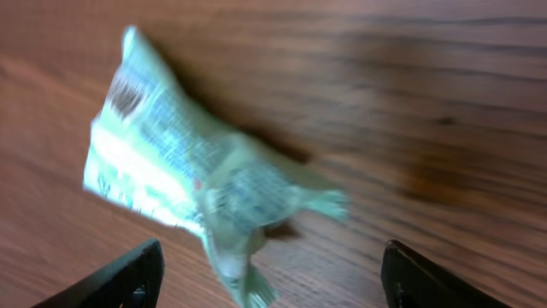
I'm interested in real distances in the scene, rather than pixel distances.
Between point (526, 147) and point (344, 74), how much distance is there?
0.068 m

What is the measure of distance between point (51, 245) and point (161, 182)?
0.566 feet

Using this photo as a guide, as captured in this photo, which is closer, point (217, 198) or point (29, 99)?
point (217, 198)

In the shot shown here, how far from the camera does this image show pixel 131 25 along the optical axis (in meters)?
0.140

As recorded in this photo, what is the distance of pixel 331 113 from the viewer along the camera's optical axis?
116 millimetres

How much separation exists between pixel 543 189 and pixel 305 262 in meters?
0.099

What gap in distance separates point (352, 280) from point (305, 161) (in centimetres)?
6.3

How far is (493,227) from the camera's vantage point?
0.106 meters

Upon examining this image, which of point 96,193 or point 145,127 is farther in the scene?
point 96,193

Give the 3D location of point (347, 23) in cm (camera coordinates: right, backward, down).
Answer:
(2.9, -10.6, -4.9)

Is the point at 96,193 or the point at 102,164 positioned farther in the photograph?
the point at 96,193

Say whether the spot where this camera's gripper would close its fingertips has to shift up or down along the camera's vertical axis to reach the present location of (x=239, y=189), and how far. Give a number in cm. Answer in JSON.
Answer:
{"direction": "up", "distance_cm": 2.0}

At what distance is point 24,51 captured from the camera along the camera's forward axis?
174 millimetres

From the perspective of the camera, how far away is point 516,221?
0.102 metres

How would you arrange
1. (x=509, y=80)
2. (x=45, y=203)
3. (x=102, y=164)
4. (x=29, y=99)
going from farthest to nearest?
(x=45, y=203) → (x=29, y=99) → (x=102, y=164) → (x=509, y=80)

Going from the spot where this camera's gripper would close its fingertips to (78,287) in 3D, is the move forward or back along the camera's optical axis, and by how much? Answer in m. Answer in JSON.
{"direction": "back", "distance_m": 0.033}

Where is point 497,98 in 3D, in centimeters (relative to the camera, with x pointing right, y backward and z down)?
(7.8, -9.5, -1.9)

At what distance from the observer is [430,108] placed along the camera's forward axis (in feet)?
0.338

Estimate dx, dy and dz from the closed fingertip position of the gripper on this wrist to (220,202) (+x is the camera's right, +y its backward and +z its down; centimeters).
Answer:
(-2.0, -2.0, -1.4)

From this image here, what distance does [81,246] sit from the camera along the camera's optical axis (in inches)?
8.17

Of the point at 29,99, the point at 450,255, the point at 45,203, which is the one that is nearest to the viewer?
the point at 450,255

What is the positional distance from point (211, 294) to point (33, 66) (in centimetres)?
18.3

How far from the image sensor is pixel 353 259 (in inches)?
5.13

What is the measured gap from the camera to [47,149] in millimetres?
192

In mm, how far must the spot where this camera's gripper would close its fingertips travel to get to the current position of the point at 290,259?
53

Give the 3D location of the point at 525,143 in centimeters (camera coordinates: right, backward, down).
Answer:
(8.8, -9.5, -0.3)

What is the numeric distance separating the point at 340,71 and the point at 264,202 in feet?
0.200
